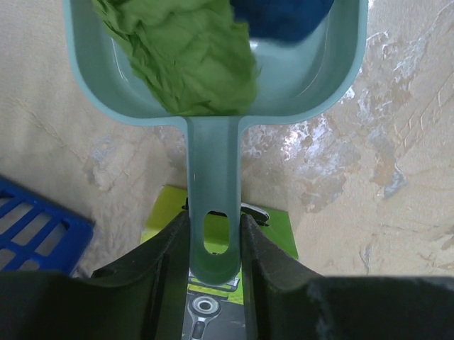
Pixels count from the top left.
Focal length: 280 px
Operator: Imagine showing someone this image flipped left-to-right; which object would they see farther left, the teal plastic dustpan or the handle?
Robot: the teal plastic dustpan
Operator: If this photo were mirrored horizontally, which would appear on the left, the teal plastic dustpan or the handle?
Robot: the teal plastic dustpan
